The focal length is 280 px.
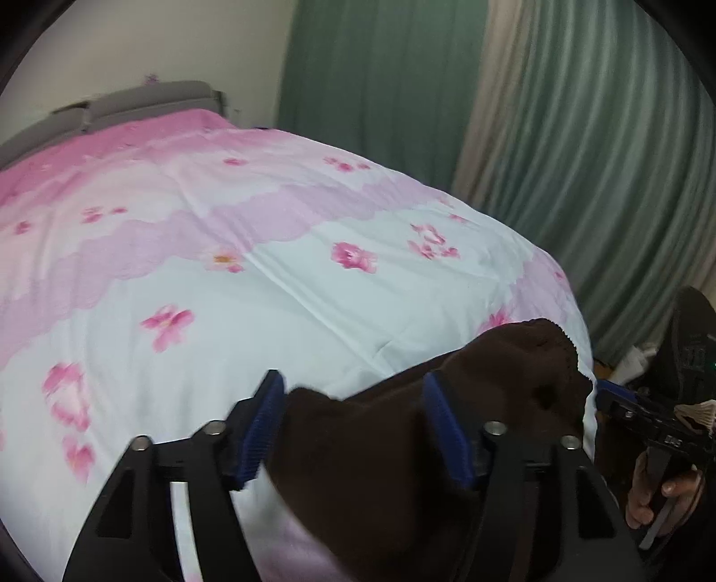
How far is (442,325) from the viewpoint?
30.9 centimetres

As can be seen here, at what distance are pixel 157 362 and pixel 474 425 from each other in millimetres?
215

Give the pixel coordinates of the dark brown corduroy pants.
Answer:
[380,470]

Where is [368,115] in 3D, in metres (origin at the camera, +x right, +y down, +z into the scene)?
(0.095, -1.169, 1.418)

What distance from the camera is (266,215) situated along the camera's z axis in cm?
38.7

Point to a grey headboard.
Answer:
[134,96]

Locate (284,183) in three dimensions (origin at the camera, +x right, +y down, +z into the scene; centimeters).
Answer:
(-13.0, -22.6, 47.4)

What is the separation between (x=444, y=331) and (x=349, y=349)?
11.9 cm

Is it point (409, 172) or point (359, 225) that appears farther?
point (409, 172)

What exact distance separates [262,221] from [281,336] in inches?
8.60

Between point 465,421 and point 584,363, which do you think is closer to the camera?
point 465,421

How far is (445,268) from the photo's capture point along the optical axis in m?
0.406

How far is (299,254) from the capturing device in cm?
34.5

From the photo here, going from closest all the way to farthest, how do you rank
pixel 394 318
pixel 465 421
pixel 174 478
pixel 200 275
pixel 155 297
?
pixel 174 478 → pixel 465 421 → pixel 155 297 → pixel 200 275 → pixel 394 318

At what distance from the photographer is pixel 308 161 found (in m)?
0.619

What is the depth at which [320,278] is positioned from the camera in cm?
31.9

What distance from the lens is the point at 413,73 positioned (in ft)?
3.683

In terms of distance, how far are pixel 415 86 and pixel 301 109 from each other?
0.885m

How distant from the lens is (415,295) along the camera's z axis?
336 millimetres

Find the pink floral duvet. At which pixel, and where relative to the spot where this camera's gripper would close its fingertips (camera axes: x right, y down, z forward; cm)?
(267, 278), offset (-9.6, -6.3, 16.8)
